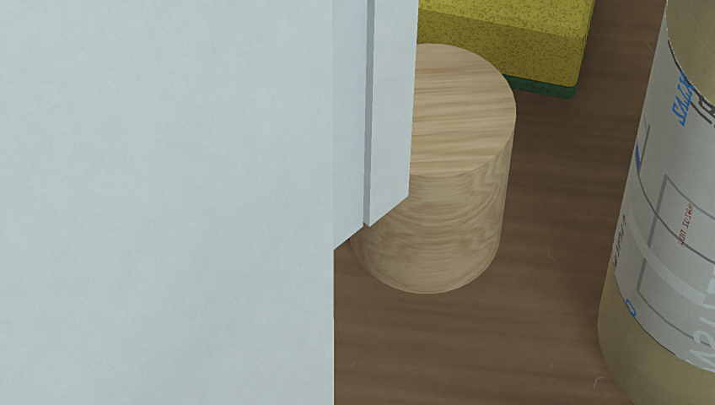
Q1. closest to cam between the cylinder at (x=447, y=177) and the spot at pixel (x=134, y=227)?
A1. the spot at pixel (x=134, y=227)

Q2. Does the spot at pixel (x=605, y=247) sit beyond the 30 cm mark from the camera?
A2. yes

Q3. The spot at pixel (x=664, y=104) to the cylinder at (x=447, y=177), how far in centimeters?
A3. about 8.8 cm

Q4. Checking: how far is the spot at pixel (x=662, y=226) from my camera right now in centimeters?
A4. about 50.5 cm

